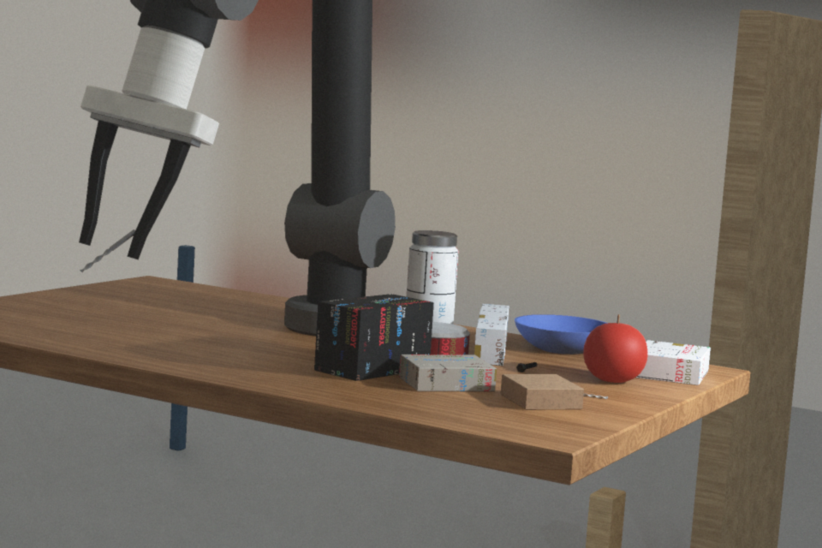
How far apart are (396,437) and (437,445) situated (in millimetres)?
46

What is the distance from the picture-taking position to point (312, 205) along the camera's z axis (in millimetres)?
1941

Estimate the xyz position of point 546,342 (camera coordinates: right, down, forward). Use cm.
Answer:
(16.5, 8.4, 190.5)

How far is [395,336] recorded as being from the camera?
1.724m

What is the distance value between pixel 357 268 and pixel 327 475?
2924 millimetres

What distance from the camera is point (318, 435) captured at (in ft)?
17.366

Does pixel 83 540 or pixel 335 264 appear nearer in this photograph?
pixel 335 264

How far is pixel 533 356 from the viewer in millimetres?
1896

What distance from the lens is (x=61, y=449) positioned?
4.906 meters

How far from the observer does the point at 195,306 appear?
209.6cm

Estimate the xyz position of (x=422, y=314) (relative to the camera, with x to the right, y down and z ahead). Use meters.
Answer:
(0.013, 0.045, 1.754)

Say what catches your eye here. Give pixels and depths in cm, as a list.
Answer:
- bowl [556, 337]: 189.3 cm

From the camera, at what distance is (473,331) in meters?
2.040

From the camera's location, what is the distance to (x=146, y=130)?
5.101ft

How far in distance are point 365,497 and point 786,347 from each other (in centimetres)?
135.1

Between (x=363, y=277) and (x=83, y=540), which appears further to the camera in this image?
(x=83, y=540)

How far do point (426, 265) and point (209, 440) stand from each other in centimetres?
333.3

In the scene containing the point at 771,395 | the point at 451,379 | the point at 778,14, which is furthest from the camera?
the point at 771,395
